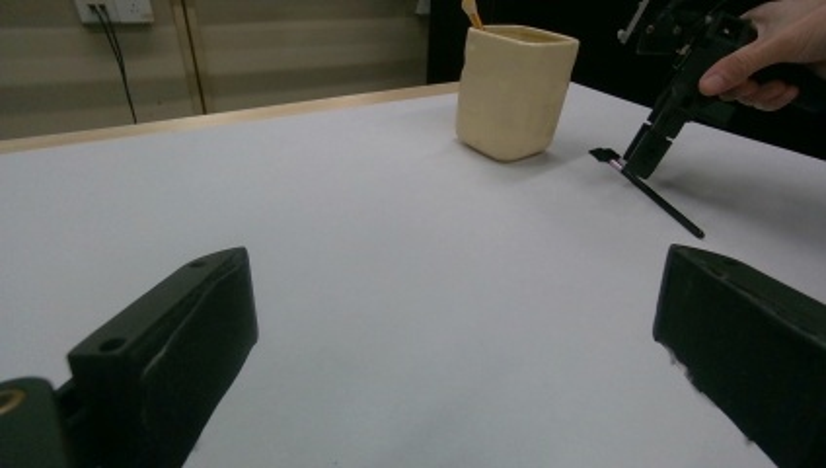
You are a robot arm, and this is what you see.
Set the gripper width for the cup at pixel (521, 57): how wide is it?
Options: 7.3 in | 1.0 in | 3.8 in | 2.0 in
3.8 in
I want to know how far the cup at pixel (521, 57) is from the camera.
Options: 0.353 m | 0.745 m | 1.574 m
0.353 m
